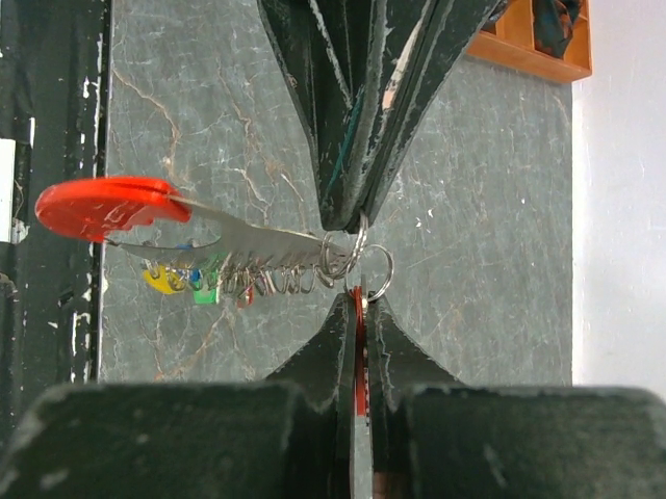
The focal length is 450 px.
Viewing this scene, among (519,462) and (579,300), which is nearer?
(519,462)

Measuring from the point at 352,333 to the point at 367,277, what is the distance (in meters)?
0.38

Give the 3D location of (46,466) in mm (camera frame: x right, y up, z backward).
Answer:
(-20, -15, -32)

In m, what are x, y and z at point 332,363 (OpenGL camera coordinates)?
(0.000, -0.022, -0.088)

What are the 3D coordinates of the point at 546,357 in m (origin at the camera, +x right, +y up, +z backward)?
(0.340, -0.171, -0.685)

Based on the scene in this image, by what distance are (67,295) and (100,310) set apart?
2.4 cm

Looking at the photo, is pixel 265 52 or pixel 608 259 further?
pixel 608 259

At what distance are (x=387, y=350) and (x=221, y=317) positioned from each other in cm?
32.5

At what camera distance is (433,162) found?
0.55 metres

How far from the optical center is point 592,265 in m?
0.74

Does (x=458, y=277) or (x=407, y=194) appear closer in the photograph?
(x=407, y=194)

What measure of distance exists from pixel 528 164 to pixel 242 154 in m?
0.46

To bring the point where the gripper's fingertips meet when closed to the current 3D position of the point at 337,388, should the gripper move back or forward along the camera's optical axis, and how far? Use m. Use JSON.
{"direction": "back", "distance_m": 0.074}

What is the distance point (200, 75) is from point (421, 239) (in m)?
0.30

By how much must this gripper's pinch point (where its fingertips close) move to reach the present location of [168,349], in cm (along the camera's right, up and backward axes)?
(-14.3, -6.4, -22.5)

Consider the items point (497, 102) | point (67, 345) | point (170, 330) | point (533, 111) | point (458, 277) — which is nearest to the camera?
point (67, 345)

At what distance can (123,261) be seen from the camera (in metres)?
0.36

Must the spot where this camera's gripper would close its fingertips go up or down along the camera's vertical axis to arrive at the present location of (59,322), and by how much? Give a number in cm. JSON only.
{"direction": "down", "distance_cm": 3.5}

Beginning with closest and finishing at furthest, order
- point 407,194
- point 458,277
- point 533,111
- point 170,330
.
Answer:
point 170,330, point 407,194, point 458,277, point 533,111

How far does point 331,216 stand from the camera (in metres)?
0.13

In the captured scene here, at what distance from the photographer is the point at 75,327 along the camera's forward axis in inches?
13.36

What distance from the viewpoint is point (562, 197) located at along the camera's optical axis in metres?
0.72

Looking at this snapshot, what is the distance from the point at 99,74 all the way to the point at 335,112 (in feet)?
0.98

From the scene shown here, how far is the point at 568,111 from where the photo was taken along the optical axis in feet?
2.43

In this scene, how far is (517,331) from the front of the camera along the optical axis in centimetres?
64.4

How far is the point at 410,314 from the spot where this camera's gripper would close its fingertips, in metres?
0.39

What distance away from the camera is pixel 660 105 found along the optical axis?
656mm
